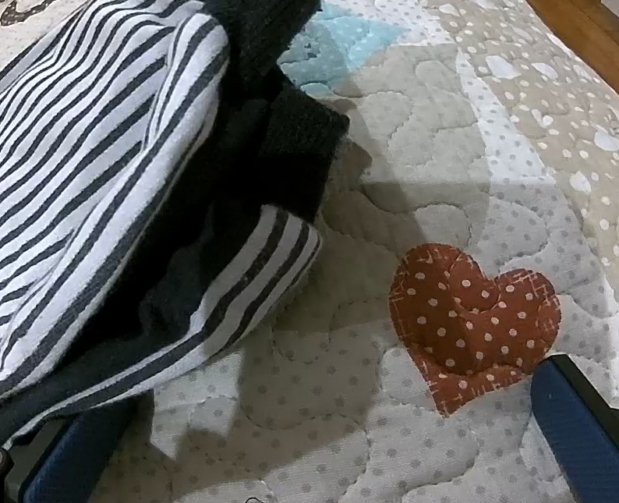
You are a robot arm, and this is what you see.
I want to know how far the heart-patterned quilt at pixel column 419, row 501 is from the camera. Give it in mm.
87 millimeters
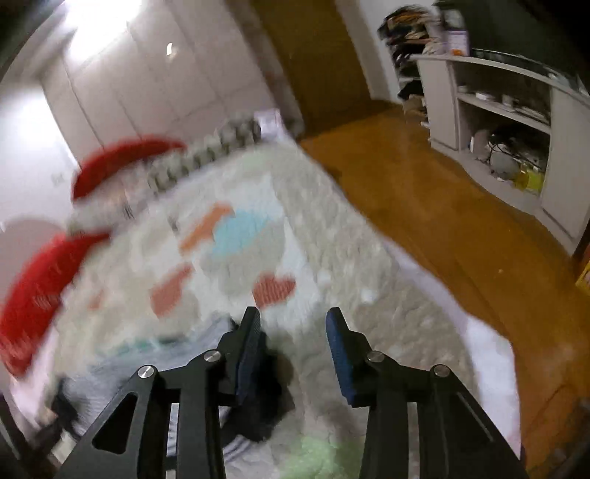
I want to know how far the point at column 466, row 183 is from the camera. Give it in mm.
933 millimeters
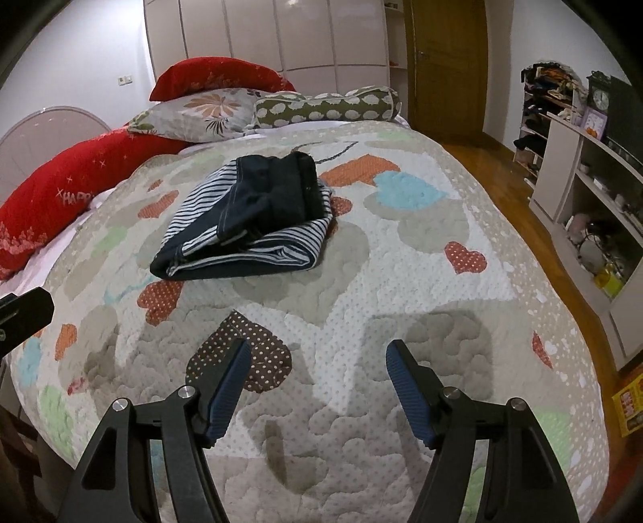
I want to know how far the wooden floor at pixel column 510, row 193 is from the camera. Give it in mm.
1281 millimeters
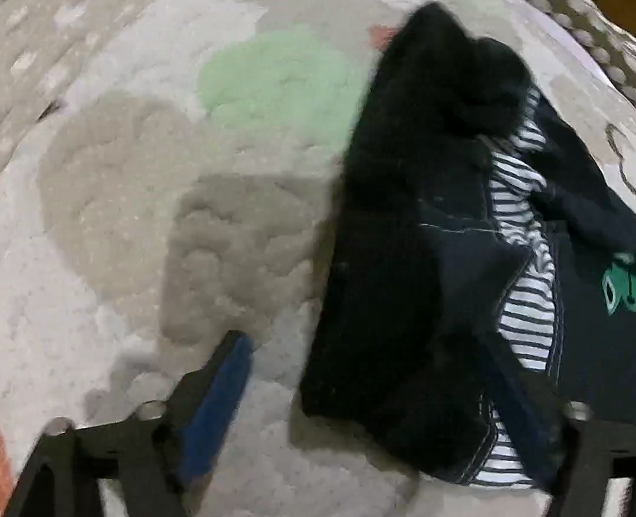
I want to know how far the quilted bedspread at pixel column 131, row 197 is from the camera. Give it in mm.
117 millimeters
